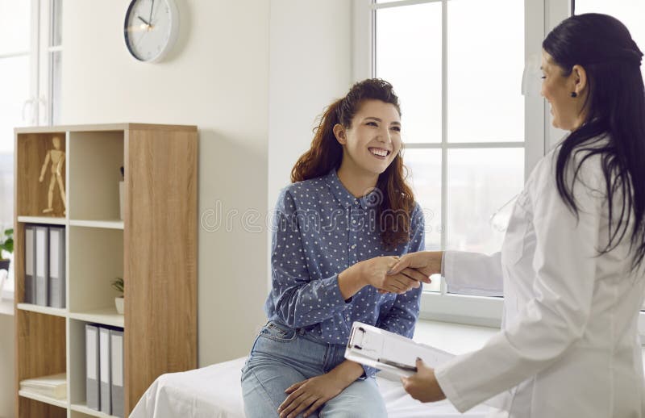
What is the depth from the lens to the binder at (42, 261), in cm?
278.1
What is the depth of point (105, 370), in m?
2.56
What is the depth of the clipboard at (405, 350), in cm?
138.6
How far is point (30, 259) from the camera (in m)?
2.83
